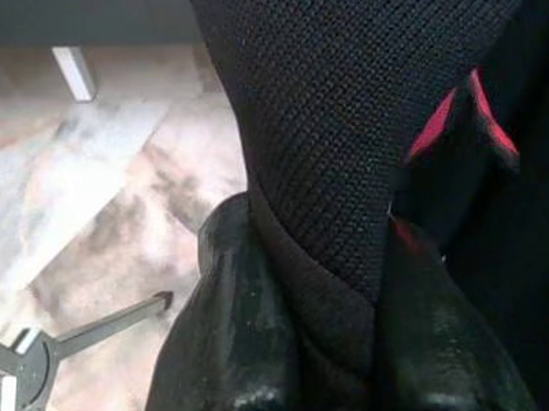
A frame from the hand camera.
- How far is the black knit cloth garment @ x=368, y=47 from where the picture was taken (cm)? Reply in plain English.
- Relative to the camera, the black knit cloth garment @ x=368, y=47 sits at a depth of 6.0 cm.
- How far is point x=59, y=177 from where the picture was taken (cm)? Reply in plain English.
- Relative to the camera, point x=59, y=177 sits at a depth of 111.4 cm.
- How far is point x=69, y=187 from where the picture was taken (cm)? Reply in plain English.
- Relative to the camera, point x=69, y=187 sits at a depth of 109.8 cm.
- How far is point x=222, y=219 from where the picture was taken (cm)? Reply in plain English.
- Relative to the camera, point x=222, y=219 sits at a depth of 7.8 cm.
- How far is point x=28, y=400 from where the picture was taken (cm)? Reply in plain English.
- Relative to the camera, point x=28, y=400 sits at a depth of 54.3 cm.
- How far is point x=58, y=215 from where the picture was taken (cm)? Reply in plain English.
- Relative to the camera, point x=58, y=215 sits at a depth of 105.8 cm.
